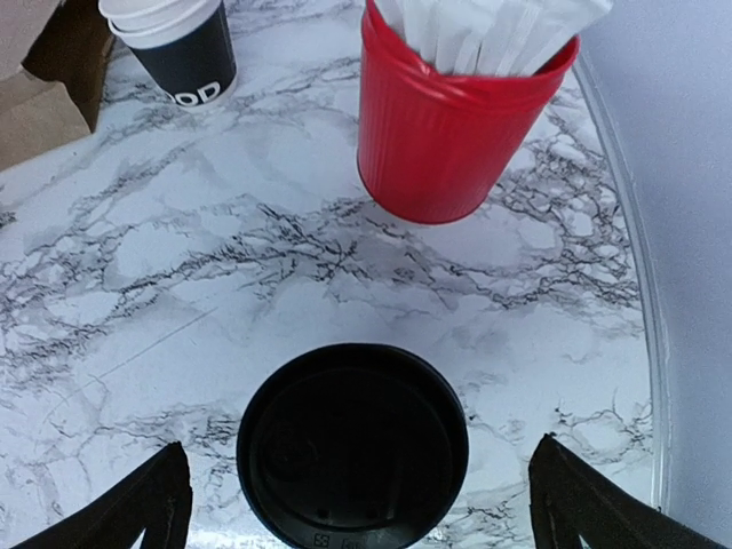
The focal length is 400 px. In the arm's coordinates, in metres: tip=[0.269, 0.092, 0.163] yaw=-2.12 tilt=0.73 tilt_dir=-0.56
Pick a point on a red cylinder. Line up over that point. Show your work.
Red cylinder: pixel (440, 136)
Going straight down, the gripper lands at: (358, 449)
Offset right in the picture ~ 0.039 m
Offset up in the picture ~ 0.131 m
Picture right, in the arm's axes = (cos(yaw), sin(yaw)) = (cos(-2.12), sin(-2.12)) = (-0.522, -0.853)
Picture up, in the arm's axes = (-sin(yaw), cos(yaw)) = (0.853, -0.522)
Move = offset right * picture right + offset up * picture up = 0.039 * (-0.522, -0.853) + 0.131 * (0.853, -0.522) = (0.091, -0.102) m
Target = tip + move = (0.269, 0.092) + (0.091, -0.102) = (0.360, -0.010) m
Distance to move = sqrt(0.091**2 + (-0.102)**2) = 0.137 m
Lined up before moving (within 0.02 m)? 0.137 >= 0.02, so no
